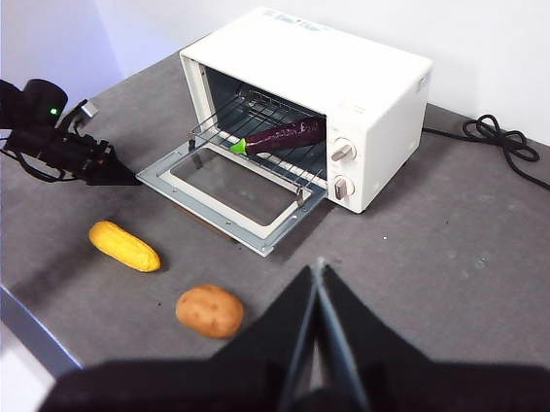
If the image were rotated 180 degrees in its own plane, which side of the potato would the eggplant be on, left or right?
left
Between the eggplant and the potato, which would min() with key set to pixel x return, the eggplant or the potato?
the potato
If the photo were flipped upside down, which of the potato or the eggplant would end up nearer the top edge?
the potato
